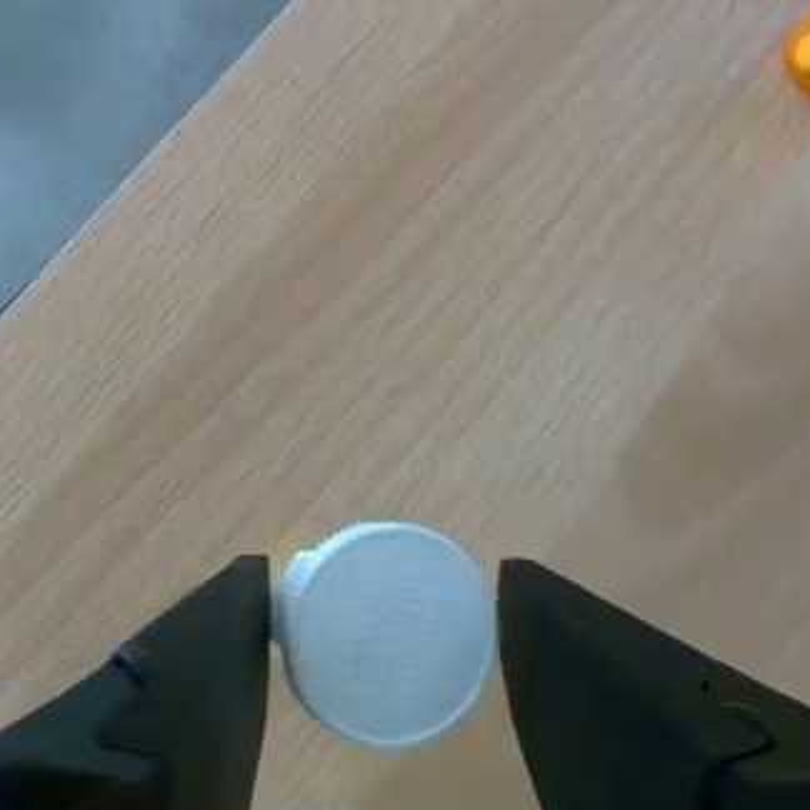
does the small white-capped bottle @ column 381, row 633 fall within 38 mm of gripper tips yes
